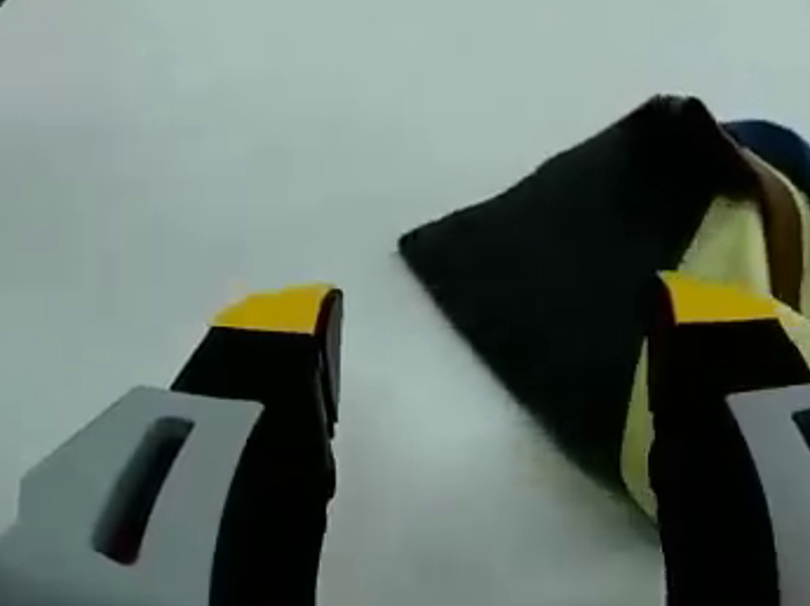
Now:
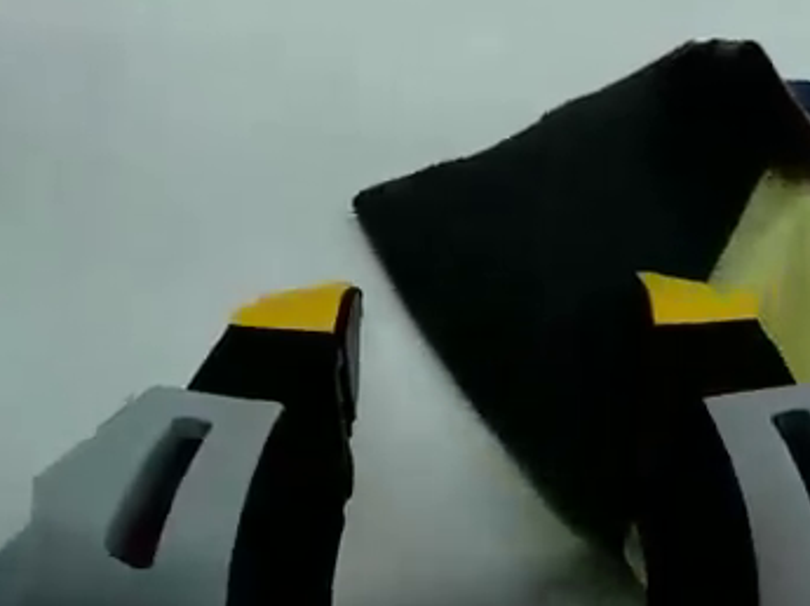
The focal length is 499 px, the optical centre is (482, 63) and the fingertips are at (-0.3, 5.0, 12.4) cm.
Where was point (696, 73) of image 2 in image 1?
[654, 126]
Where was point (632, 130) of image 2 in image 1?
[604, 177]
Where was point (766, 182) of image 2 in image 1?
[716, 203]
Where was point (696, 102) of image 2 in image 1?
[654, 150]
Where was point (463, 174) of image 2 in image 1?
[478, 220]
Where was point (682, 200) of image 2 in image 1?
[645, 231]
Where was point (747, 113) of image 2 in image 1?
[693, 156]
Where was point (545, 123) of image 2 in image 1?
[537, 175]
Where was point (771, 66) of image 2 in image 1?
[710, 117]
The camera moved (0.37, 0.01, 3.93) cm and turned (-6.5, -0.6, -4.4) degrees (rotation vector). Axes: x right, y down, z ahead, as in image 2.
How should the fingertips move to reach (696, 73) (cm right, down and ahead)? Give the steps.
Same point in image 1: (654, 126)
Lens distortion: too large to triangulate
Depth ≈ 16.4 cm
Right of the camera ≈ 7.5 cm
Down from the camera ≈ 0.4 cm
From the fingertips = (right, down, depth) - fingertips = (7.5, 0.4, 16.4) - (-0.3, 5.0, 12.4) = (7.8, -4.6, 4.0) cm
If I closed now, would that point be between the fingertips? no
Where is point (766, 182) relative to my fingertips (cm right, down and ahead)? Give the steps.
Same point in image 1: (716, 203)
Lens distortion: too large to triangulate
Depth ≈ 13.1 cm
Right of the camera ≈ 8.6 cm
Down from the camera ≈ 3.6 cm
From the fingertips = (right, down, depth) - fingertips = (8.6, 3.6, 13.1) - (-0.3, 5.0, 12.4) = (8.9, -1.4, 0.7) cm
If I closed now, would that point be between the fingertips? no
